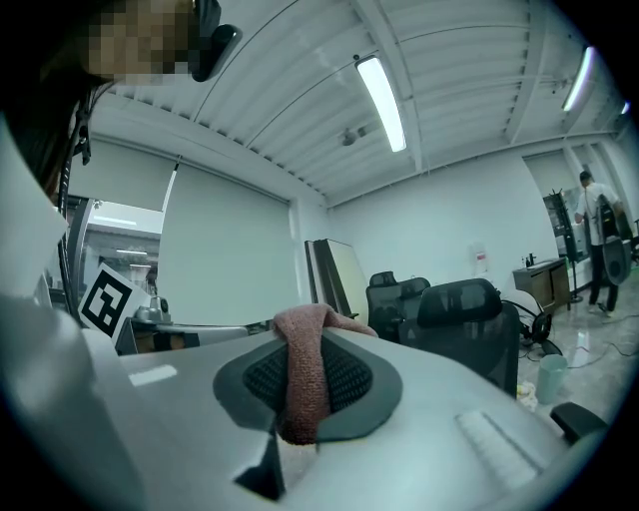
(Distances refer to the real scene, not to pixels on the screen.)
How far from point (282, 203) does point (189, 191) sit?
149.5 centimetres

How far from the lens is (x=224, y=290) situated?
1479 mm

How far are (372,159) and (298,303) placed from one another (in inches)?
105.13

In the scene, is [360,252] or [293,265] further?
[360,252]

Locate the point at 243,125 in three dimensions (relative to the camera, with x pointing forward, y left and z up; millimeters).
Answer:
(1418, 873, 1544)

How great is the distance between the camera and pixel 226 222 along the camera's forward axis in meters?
1.696

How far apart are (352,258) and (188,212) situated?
2622mm

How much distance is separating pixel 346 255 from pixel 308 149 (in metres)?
1.849

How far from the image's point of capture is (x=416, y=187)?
2.366m

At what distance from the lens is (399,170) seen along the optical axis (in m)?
2.408

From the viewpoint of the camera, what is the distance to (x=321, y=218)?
3.182 m

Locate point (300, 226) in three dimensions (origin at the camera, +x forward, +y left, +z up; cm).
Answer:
(252.1, 25.4, 44.0)

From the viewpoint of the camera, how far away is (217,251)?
60.23 inches

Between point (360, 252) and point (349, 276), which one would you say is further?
point (360, 252)

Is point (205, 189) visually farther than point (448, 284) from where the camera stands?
Yes

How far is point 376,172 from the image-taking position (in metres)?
2.564

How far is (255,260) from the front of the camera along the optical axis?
1.891 metres
